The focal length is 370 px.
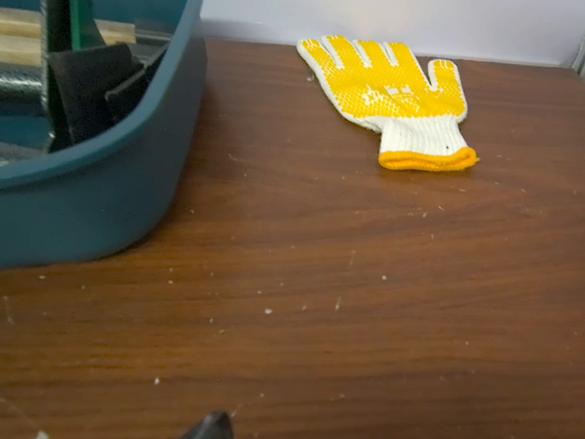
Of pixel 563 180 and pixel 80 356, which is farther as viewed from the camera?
pixel 563 180

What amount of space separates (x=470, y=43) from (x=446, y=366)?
1.223 feet

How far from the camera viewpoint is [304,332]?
0.193 meters

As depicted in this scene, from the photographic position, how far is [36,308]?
0.737ft

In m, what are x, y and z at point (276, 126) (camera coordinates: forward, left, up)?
(0.319, 0.009, 0.070)

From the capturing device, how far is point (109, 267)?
0.774ft

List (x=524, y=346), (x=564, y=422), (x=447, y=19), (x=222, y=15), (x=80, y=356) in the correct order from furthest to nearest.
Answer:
(x=222, y=15) → (x=447, y=19) → (x=80, y=356) → (x=524, y=346) → (x=564, y=422)

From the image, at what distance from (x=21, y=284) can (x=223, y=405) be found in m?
0.125

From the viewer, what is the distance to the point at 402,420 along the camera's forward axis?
0.514ft

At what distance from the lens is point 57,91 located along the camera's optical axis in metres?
0.215

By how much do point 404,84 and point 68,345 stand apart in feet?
0.965

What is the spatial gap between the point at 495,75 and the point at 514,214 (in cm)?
20.7

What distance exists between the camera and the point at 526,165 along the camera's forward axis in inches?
10.33

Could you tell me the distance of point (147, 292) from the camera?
0.223 metres

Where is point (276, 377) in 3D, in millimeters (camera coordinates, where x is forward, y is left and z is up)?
(180, 5, -67)

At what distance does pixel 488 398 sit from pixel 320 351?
0.082m

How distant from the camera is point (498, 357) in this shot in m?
0.167

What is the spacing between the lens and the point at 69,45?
0.791 feet

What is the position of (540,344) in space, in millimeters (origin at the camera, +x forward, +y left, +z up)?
(167, -127, -61)

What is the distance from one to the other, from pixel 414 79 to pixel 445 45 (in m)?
0.107

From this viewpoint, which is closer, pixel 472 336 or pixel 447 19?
pixel 472 336

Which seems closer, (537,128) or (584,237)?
(584,237)

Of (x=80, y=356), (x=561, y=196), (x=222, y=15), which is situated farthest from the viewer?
(x=222, y=15)
